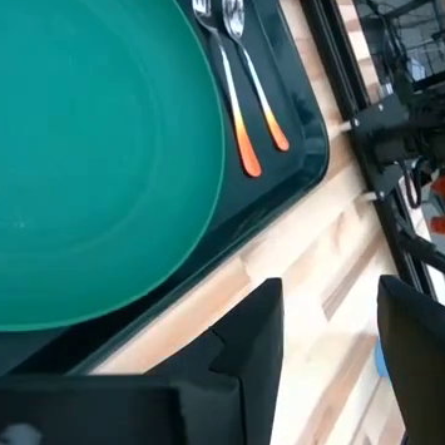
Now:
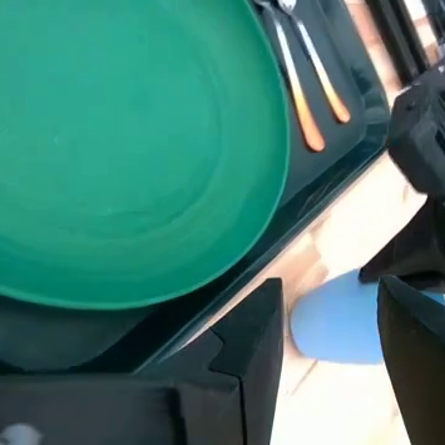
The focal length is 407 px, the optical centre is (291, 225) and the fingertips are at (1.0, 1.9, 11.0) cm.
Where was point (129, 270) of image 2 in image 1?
[43, 287]
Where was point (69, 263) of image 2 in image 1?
out of view
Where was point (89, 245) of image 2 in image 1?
out of view
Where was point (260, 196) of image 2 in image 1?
[193, 213]
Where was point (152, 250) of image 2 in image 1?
[71, 266]
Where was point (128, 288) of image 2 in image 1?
[42, 309]
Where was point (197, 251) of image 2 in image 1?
[121, 268]
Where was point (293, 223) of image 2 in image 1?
[226, 245]
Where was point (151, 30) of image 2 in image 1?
[87, 42]
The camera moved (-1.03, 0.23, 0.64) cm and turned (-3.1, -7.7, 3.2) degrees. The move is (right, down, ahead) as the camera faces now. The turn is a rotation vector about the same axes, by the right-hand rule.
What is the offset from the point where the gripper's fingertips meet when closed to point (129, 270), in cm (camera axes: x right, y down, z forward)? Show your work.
Same point in image 1: (43, 287)
Lens distortion: small, but the point shifts too little to triangulate reliably
Depth ≈ 23.1 cm
Right of the camera = (x - centre x) × depth / focal length = (129 - 291) × 23.1 / 407 = -9.2 cm
Down from the camera = (y - centre y) × depth / focal length = (270 - 225) × 23.1 / 407 = 2.6 cm
From the fingertips = (right, down, depth) - fingertips = (-9.2, 2.6, 23.1) - (1.0, 1.9, 11.0) = (-10.2, 0.7, 12.1) cm
Would closing now pinch that exact spot? no
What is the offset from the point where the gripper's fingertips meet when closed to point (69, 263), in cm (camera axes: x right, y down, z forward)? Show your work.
Same point in image 1: out of view, so can't triangulate
Depth ≈ 21.0 cm
Right of the camera ≈ -11.6 cm
Down from the camera ≈ 2.0 cm
From the fingertips = (right, down, depth) - fingertips = (-11.6, 2.0, 21.0) - (1.0, 1.9, 11.0) = (-12.6, 0.1, 10.0) cm
Would closing now pinch that exact spot? no
